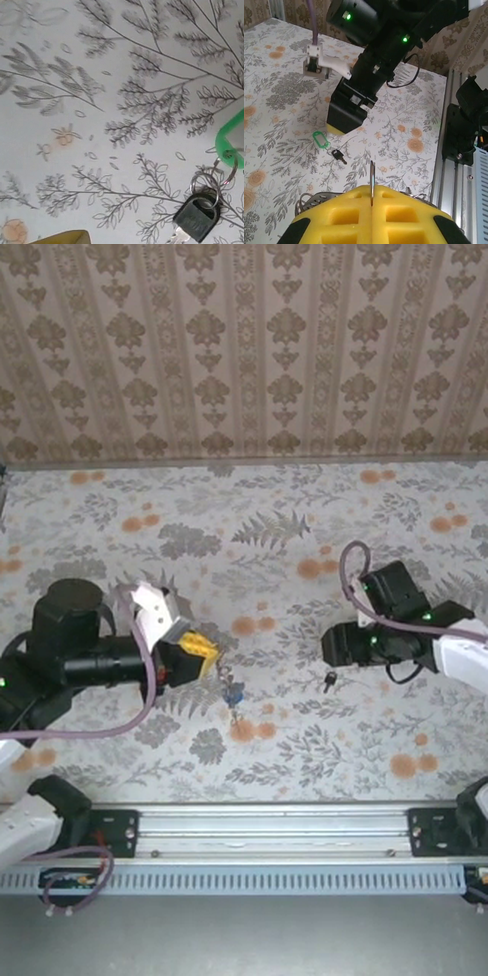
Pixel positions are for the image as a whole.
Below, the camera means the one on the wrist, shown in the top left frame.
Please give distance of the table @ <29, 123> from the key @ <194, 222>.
I get 111 millimetres.
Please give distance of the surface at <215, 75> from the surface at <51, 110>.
I get 96 millimetres.
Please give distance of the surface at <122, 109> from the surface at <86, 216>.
I get 63 millimetres.
